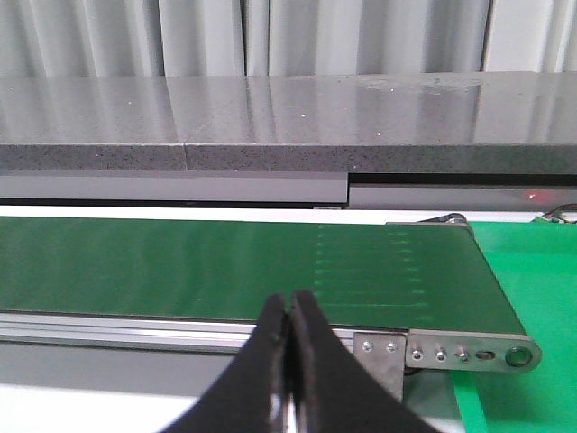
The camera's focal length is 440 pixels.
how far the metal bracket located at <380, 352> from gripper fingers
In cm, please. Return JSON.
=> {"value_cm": 20}
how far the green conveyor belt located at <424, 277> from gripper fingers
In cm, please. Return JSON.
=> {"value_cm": 25}
